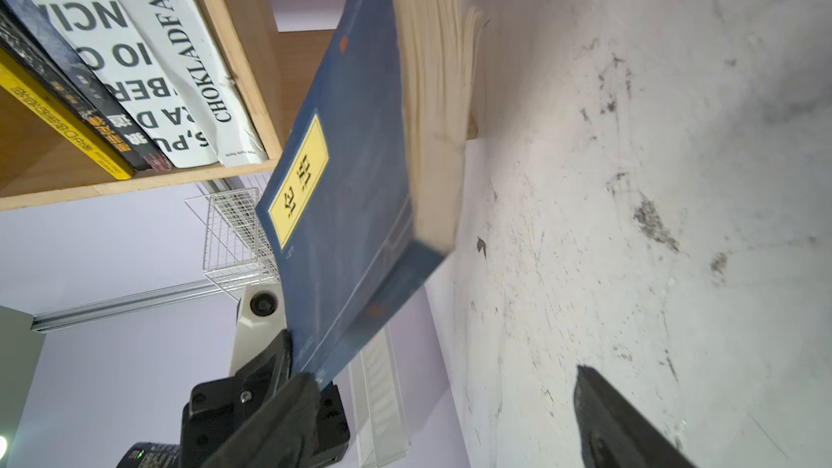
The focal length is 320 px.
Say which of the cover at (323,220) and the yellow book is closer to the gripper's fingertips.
The cover is nearest.
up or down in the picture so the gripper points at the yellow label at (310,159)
Up, toward the yellow label at (310,159).
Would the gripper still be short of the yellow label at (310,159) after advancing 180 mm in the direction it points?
no
